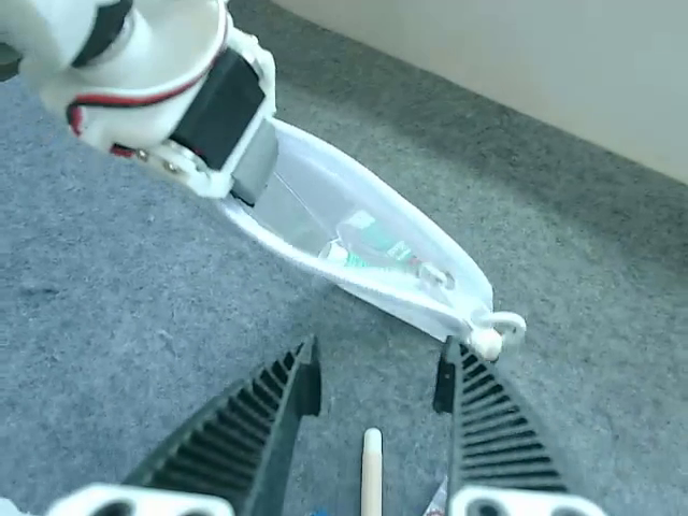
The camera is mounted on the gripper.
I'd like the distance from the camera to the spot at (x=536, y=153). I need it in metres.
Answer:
about 0.463 metres
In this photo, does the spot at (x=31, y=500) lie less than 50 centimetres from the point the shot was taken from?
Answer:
yes
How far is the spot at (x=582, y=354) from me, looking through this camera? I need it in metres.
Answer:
about 0.340 metres
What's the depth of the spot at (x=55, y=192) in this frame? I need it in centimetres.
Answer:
about 43.7 centimetres
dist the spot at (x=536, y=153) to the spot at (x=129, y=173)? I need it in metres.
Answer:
about 0.383 metres
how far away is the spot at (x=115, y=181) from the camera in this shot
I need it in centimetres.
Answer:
about 44.5 centimetres
